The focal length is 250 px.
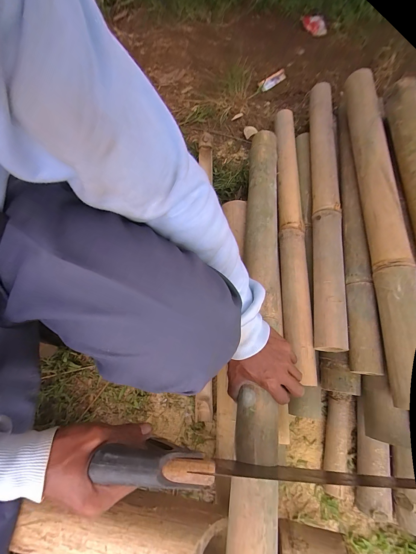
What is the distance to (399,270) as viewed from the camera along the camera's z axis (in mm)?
395

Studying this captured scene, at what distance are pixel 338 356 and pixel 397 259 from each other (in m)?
0.194

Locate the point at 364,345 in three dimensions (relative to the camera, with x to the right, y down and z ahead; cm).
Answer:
(25.9, 11.3, 41.0)

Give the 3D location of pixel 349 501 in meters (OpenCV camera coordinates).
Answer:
(0.267, 0.425, 0.467)

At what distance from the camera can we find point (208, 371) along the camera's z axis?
0.669 ft

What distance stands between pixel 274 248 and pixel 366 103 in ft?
1.212

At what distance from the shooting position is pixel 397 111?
467 mm

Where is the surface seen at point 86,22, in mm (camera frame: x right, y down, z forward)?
(-71, -148, 144)

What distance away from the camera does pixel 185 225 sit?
0.262 meters

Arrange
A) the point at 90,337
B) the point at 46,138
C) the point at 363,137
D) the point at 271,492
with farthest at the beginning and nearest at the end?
the point at 363,137
the point at 271,492
the point at 90,337
the point at 46,138

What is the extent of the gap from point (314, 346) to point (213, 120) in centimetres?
72.4

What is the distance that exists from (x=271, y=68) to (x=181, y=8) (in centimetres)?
50.9

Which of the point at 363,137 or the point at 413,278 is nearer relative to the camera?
the point at 413,278

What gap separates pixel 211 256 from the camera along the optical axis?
28.3 cm

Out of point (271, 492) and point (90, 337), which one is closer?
point (90, 337)

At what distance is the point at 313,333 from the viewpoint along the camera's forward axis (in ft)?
1.483

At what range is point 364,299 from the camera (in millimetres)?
442

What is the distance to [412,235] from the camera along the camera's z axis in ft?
1.488

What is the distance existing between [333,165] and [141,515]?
0.724m

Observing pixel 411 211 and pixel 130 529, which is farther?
pixel 411 211

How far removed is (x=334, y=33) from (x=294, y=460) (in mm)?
1107

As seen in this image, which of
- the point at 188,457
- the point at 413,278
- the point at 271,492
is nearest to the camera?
the point at 188,457

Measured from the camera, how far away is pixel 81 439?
25.2 cm
